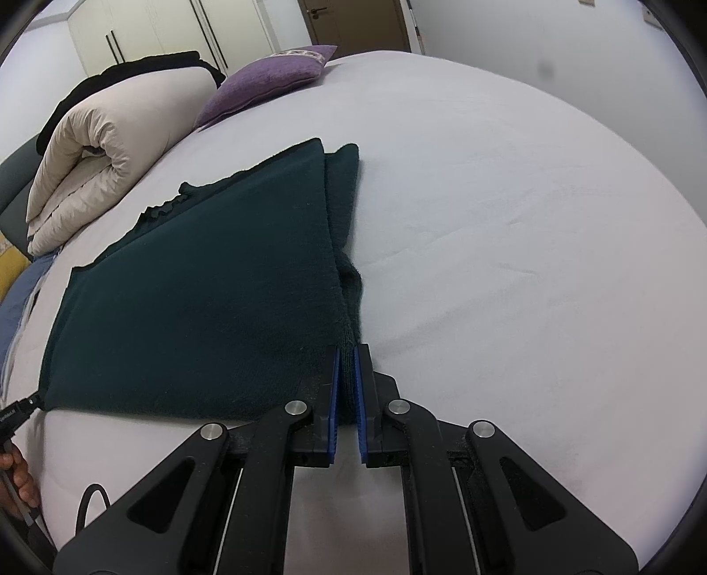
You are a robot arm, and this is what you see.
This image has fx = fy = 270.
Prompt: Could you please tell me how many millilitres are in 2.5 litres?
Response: 2,500 millilitres

Prompt: Guess how far point (x=137, y=217) is from the lens. Use inches. Answer in JSON.
Response: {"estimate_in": 17.4}

Prompt: nearer the camera? point (x=286, y=222) or point (x=213, y=335)
Answer in JSON.
Response: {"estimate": "point (x=213, y=335)"}

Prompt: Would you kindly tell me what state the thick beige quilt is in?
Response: The beige quilt is folded over into a thick bundle.

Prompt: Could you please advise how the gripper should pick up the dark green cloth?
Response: Pinch an edge gently, then lift slowly.

Prompt: Which object lies further away from the lens, the purple cushion at (x=269, y=77) or point (x=312, y=308)? Answer in JSON.
Response: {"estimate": "purple cushion at (x=269, y=77)"}

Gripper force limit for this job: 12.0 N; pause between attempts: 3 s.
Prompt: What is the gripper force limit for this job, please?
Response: 12.0 N

Prompt: quick q: point (x=440, y=440) under 1 inch from the cam? Answer in JSON.
Response: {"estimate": false}

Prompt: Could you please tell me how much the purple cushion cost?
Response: I'm sorry, but the photo doesn't show what the purple cushion cost.

